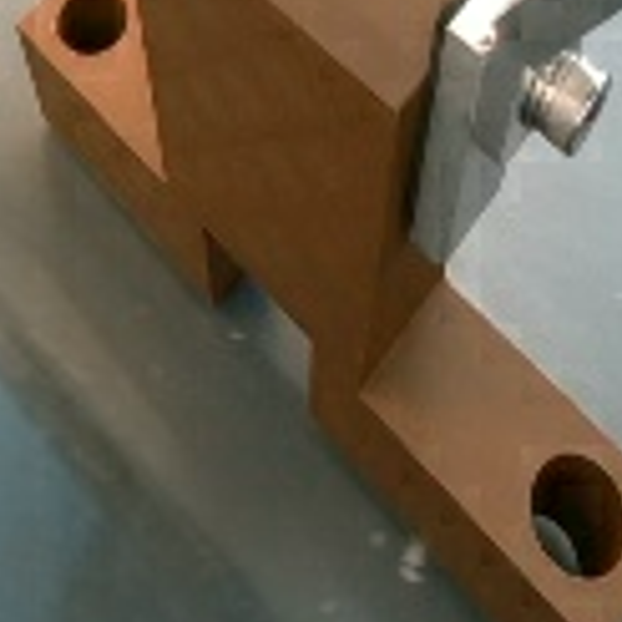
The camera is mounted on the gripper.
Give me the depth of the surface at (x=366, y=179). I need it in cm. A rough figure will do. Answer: 12 centimetres
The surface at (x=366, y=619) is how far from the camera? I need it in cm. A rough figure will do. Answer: 19 centimetres
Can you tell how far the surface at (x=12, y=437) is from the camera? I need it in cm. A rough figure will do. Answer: 19 centimetres
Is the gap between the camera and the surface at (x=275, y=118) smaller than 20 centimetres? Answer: yes
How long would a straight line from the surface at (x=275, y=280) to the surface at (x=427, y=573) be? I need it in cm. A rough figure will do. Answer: 7 centimetres
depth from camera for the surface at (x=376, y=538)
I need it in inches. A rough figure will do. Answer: 8 inches
